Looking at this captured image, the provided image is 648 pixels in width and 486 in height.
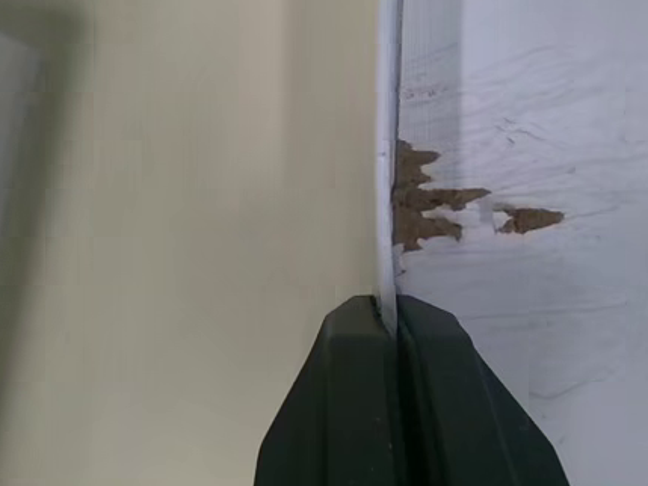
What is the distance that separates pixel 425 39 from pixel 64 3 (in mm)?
67

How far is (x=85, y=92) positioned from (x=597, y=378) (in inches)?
4.24

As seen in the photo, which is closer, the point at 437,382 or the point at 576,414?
the point at 437,382

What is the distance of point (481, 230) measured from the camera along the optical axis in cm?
10.6

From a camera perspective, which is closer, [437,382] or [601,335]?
[437,382]

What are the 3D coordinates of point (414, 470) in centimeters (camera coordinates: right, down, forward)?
(1.0, 2.6, 6.6)

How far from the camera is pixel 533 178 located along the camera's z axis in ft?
0.348

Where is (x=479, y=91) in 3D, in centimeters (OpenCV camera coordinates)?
(2.8, -2.7, 10.6)

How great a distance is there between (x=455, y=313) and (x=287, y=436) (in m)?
0.049

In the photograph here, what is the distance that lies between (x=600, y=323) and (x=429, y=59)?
0.056 meters

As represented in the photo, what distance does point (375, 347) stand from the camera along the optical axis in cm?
7.4

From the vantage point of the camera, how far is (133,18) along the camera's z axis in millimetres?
114

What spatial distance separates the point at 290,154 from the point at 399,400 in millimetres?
57

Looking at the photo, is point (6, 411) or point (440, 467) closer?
point (440, 467)

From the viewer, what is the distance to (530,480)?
0.061 m

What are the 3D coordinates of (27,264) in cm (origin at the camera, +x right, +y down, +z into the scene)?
(-5.5, 0.4, 11.0)

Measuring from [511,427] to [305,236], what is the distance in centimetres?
5.9

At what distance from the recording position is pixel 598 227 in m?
0.106

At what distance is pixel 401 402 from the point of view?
7.4 cm

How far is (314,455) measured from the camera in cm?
6.4

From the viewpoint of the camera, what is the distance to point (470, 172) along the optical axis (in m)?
0.106
